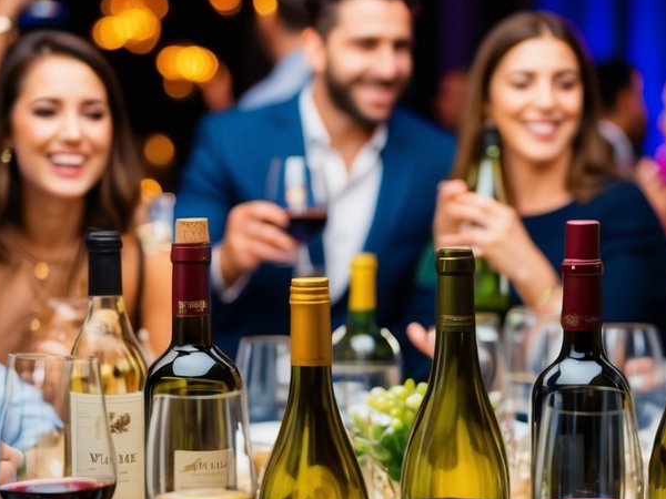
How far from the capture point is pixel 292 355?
1281 millimetres

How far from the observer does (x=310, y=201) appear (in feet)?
8.61

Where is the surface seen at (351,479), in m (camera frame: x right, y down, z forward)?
(0.02, 0.23, 1.33)

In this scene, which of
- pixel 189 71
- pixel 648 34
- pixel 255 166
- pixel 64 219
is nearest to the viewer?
pixel 64 219

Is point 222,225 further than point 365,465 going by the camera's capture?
Yes

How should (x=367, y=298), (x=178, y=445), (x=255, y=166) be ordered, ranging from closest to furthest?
(x=178, y=445) → (x=367, y=298) → (x=255, y=166)

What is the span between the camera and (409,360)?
3189 millimetres

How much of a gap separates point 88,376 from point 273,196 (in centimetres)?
141

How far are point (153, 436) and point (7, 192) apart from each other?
2.14 metres

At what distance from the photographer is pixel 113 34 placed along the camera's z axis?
44.0 feet

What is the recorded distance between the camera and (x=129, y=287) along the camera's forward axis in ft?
9.94

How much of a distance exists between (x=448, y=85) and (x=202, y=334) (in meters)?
6.49

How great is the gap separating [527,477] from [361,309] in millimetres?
767

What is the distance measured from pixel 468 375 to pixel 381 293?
2.35 m

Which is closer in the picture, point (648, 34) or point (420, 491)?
point (420, 491)

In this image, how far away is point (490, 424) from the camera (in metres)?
1.38

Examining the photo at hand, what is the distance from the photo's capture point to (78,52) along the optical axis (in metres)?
3.19

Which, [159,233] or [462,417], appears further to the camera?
[159,233]

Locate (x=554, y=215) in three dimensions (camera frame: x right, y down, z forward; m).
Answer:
(0.59, -0.09, 3.62)

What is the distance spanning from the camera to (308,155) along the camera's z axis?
12.5 ft

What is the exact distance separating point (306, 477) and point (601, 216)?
7.71 ft

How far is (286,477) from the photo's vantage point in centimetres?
133

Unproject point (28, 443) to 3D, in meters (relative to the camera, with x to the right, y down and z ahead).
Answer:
(-0.28, 0.18, 1.26)
